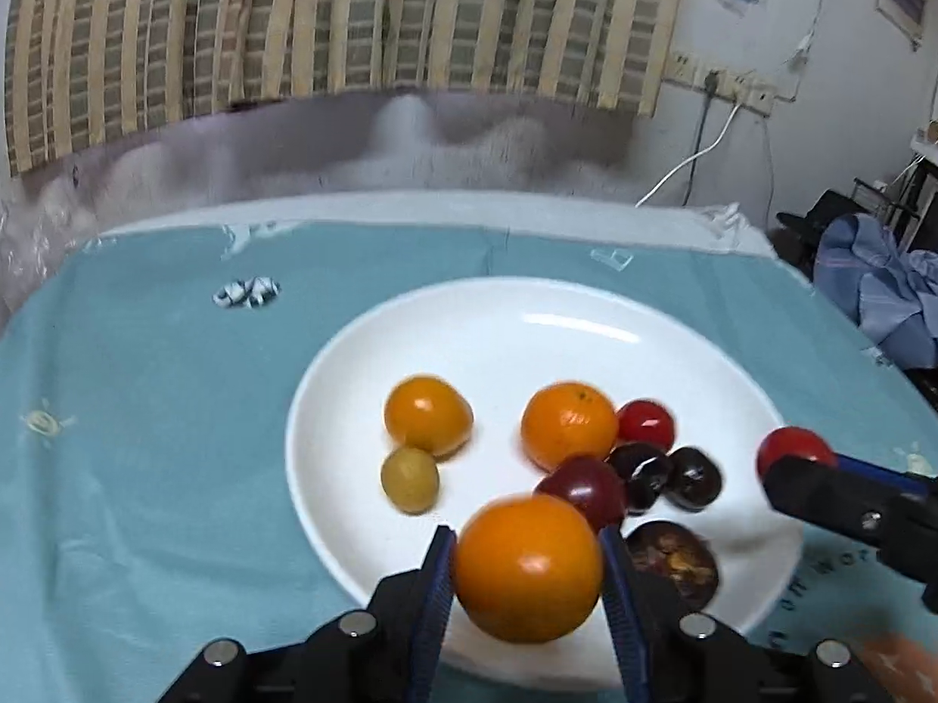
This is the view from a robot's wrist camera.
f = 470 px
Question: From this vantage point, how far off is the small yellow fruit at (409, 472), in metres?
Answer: about 0.187m

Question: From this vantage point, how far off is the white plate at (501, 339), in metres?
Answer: about 0.286m

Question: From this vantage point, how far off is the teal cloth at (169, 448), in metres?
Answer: about 0.195m

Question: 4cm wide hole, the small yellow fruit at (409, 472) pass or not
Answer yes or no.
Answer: yes

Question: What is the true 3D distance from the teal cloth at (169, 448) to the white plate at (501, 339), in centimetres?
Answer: about 20.8cm

